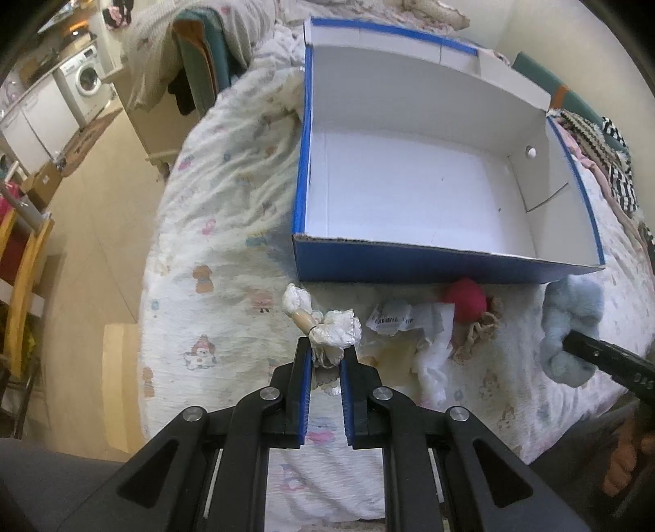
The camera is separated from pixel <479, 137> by 11 inches.
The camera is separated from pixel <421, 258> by 6 inches.
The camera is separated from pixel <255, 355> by 8 inches.
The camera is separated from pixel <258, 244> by 9 inches.
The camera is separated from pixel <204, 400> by 7 inches.
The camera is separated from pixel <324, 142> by 11 inches.
